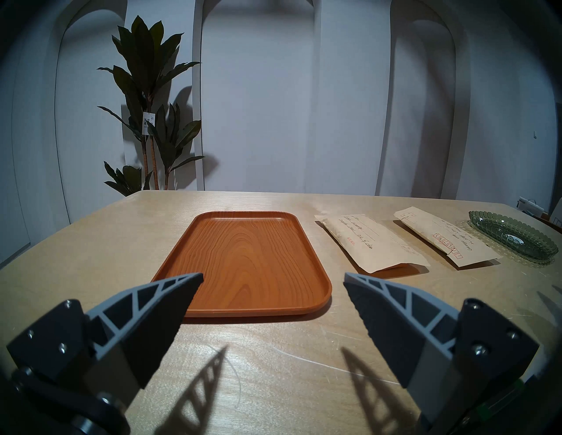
**Question:** I want to know how far the orange-brown wooden tray at (x=249, y=258) is from the surface at (x=391, y=62). A rough figure will do.
**Answer:** 200 cm or so.

**Question:** checking depth order, the orange-brown wooden tray at (x=249, y=258) or the surface at (x=332, y=128) nearer the camera?
**Answer:** The closer one is the orange-brown wooden tray at (x=249, y=258).

**Question:** How much distance lies between the surface at (x=440, y=38) and the surface at (x=332, y=128), point to point? A rough figure will do.
**Answer:** 145 cm

**Question:** Depth estimate for the surface at (x=183, y=418), please. A rough figure will do.
**Answer:** Around 10 cm.

